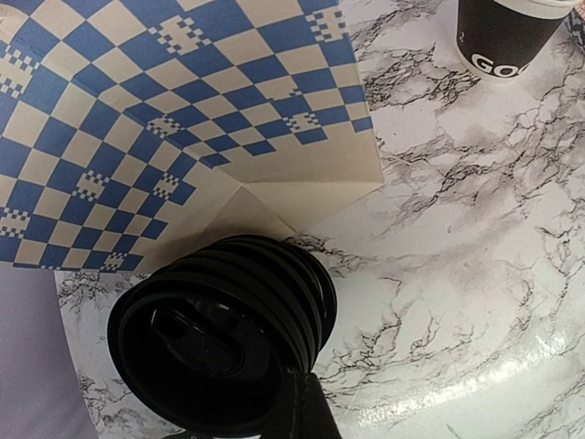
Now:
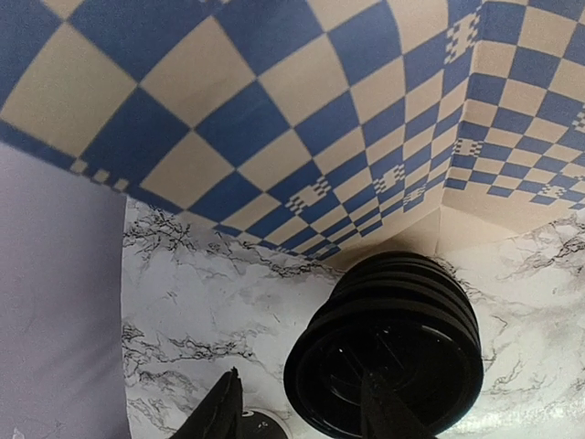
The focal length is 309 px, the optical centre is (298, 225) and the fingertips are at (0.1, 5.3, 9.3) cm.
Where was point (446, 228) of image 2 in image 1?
[276, 203]
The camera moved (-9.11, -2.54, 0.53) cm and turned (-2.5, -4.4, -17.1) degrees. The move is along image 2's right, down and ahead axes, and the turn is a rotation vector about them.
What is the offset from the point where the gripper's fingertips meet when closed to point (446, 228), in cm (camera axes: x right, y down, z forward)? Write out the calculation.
Match in image 1: (276, 203)
Lens distortion: too large to triangulate
Depth ≈ 19.2 cm
Right of the camera ≈ 10.0 cm
Down from the camera ≈ 0.2 cm
From the fingertips = (right, down, depth) - fingertips = (10.0, 0.2, 19.2) - (0.1, 5.3, 9.3) = (9.9, -5.1, 9.9) cm
Is that point where the fingertips would close? no
